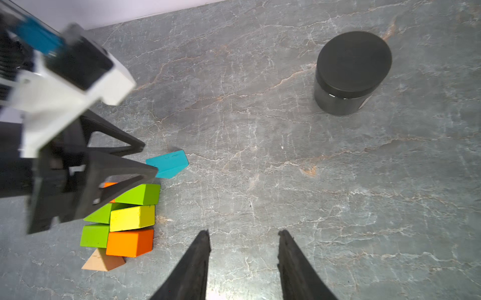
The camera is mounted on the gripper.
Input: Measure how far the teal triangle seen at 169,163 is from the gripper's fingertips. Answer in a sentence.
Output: From the end effector fingertips to the teal triangle seen at 169,163 it is 161 millimetres.
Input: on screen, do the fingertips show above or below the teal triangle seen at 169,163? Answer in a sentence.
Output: In the 2D image, the fingertips are below the teal triangle seen at 169,163.
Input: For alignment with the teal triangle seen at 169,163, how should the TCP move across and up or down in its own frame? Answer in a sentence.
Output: Aligning the claw with the teal triangle seen at 169,163 in the end effector's frame takes 97 millimetres to the left and 30 millimetres down.
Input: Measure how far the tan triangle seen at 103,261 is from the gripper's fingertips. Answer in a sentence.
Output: From the end effector fingertips to the tan triangle seen at 103,261 it is 283 millimetres.
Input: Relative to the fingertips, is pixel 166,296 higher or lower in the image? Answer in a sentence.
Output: Pixel 166,296 is lower in the image.
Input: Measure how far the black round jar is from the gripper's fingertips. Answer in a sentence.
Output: From the end effector fingertips to the black round jar it is 187 millimetres.
